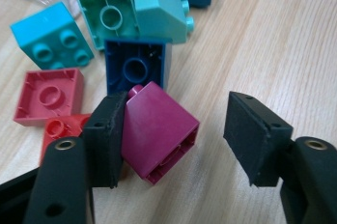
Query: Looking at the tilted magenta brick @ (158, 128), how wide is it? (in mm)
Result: Just about 32 mm.
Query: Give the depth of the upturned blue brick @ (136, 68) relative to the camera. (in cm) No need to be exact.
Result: It's roughly 11 cm from the lens.
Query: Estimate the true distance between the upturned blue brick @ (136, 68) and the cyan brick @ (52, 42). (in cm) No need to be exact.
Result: Straight line: 5 cm.
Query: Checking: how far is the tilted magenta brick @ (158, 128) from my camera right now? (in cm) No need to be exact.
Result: I'd estimate 9 cm.
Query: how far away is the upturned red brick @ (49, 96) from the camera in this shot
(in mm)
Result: Looks like 122 mm.
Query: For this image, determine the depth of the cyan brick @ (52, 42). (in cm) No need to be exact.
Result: Roughly 12 cm from the viewpoint.
